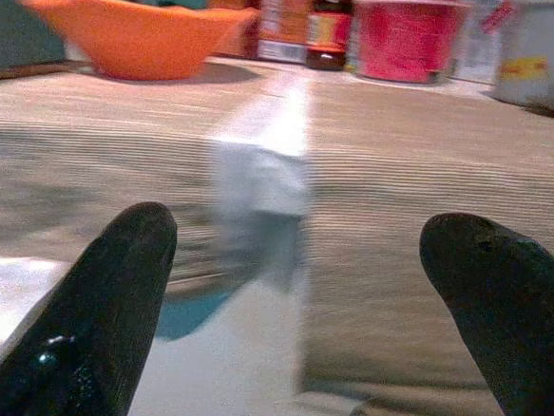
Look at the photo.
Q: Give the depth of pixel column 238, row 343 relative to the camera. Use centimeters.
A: 24.6
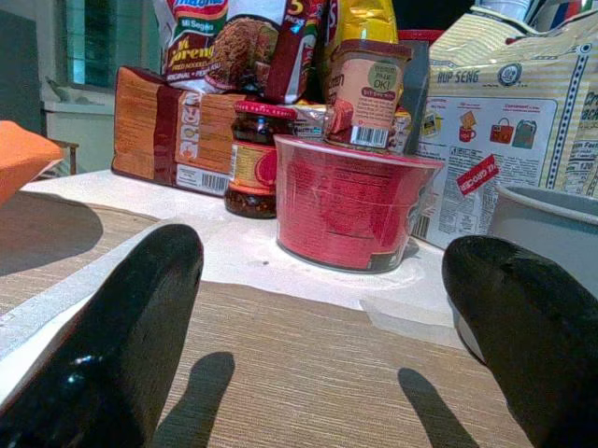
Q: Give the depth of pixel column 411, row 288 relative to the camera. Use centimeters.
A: 25.0
